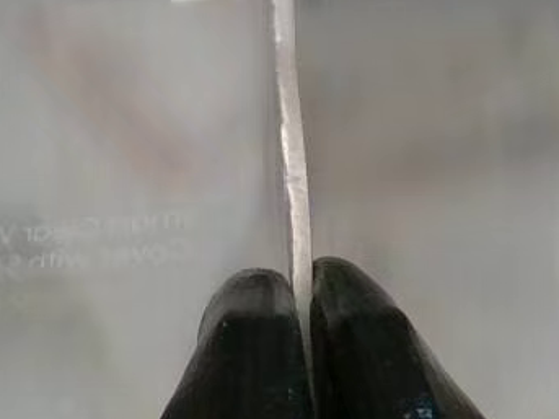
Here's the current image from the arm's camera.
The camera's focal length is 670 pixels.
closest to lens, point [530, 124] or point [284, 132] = point [284, 132]
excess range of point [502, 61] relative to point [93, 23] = 0.769m
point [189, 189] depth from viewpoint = 0.128m
